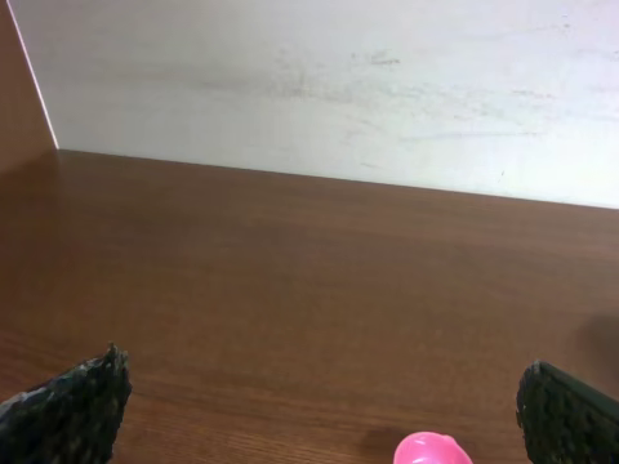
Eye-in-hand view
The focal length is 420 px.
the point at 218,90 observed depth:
0.602 m
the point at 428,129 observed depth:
0.569 m
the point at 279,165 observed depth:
0.640 m
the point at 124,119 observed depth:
0.653 m
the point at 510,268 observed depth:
0.435 m
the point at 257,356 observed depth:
0.325 m
